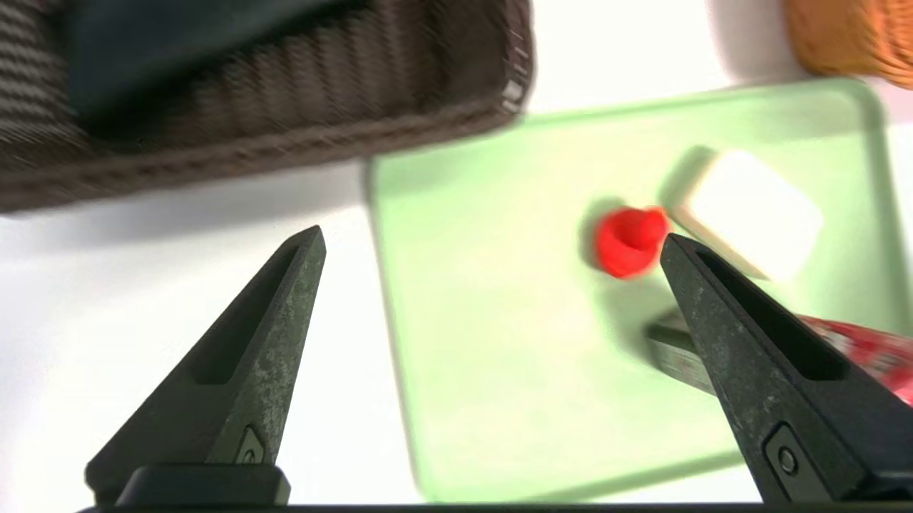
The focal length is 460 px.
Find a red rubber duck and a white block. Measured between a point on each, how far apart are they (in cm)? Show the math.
Red rubber duck: pixel (632, 230), depth ≈ 29.2 cm
White block: pixel (743, 211), depth ≈ 30.9 cm
Offset across the image ≈ 8.4 cm
Depth offset = 30.9 − 29.2 = 1.7 cm
Distance = √(offset across the image² + depth offset²) = √(8.4² + 1.7²) = 8.6 cm
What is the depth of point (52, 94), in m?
0.270
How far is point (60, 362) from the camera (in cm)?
29.0
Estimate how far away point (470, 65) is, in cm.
26.8
